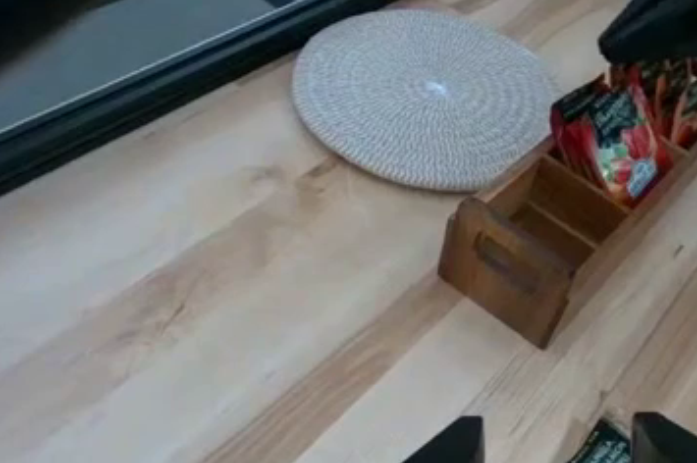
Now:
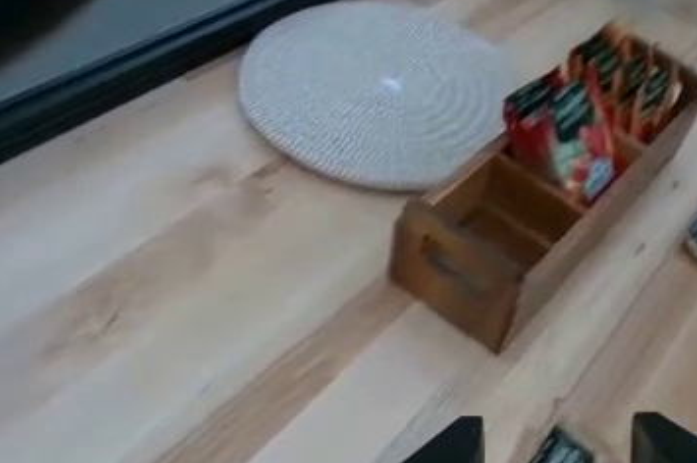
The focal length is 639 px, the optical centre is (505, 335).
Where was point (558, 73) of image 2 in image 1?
[602, 80]
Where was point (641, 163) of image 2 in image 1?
[680, 167]
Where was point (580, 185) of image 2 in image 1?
[622, 187]
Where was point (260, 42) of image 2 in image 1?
[310, 48]
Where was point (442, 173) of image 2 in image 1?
[489, 174]
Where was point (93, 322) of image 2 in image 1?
[160, 312]
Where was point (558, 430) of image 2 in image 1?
[604, 422]
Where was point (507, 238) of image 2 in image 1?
[555, 236]
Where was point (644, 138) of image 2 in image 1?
[684, 143]
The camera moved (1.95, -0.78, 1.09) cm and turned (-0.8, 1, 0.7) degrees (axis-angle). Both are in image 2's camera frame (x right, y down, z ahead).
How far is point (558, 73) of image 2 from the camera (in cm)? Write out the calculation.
Same point in image 1: (602, 80)
Lens distortion: small
With the camera's turn undone = (602, 80) rotated by (0.8, -1, -0.7) degrees = (588, 69)
Parallax in x = 588 − 558 = 30 px
Pixels from centre = 588 − 505 = 83 px
Depth = (focal length × move right − pixels from centre × move ahead) / parallax = (639 × 1.95 − 83 × 1.09) / 30 = (1246.05 − 90.47) / 30 = 1155.58 / 30 = 38.5 cm
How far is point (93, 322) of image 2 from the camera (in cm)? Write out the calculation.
Same point in image 1: (160, 312)
Lens distortion: small
With the camera's turn undone = (160, 312) rotated by (0.8, -1, -0.7) degrees = (145, 307)
Parallax in x = 145 − 93 = 52 px
Pixels from centre = 145 − 505 = -360 px
Depth = (focal length × move right − pixels from centre × move ahead) / parallax = (639 × 1.95 − (-360) × 1.09) / 52 = (1246.05 − (-392.4)) / 52 = 1638.45 / 52 = 31.5 cm
